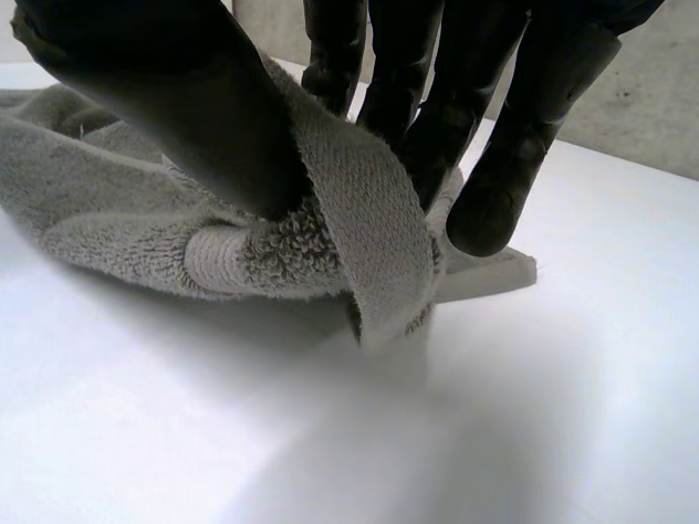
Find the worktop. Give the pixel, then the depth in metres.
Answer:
[326, 437], 0.180 metres

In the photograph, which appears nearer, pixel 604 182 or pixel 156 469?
pixel 156 469

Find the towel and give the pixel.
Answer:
[106,206]

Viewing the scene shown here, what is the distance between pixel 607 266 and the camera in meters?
0.323

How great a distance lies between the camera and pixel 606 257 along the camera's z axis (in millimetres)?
337

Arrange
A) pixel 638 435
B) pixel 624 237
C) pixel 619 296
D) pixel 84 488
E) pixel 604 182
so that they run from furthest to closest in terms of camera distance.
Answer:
pixel 604 182, pixel 624 237, pixel 619 296, pixel 638 435, pixel 84 488

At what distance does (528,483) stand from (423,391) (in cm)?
5.6

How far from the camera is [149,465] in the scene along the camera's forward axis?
15.9 centimetres

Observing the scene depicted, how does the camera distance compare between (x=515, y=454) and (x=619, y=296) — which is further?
(x=619, y=296)

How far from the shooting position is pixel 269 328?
223mm

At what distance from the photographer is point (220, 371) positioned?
19.7 cm

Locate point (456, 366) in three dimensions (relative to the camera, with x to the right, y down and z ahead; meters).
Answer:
(0.054, 0.053, 0.221)

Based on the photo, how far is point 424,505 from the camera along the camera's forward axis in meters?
0.163

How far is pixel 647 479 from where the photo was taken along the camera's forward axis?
0.595ft

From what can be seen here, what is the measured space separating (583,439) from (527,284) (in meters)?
0.114

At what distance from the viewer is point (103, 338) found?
20.4 centimetres

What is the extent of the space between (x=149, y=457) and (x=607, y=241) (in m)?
0.362

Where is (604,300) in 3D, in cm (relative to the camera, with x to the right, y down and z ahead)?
(16.7, 2.5, 28.6)

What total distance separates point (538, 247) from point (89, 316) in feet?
0.996
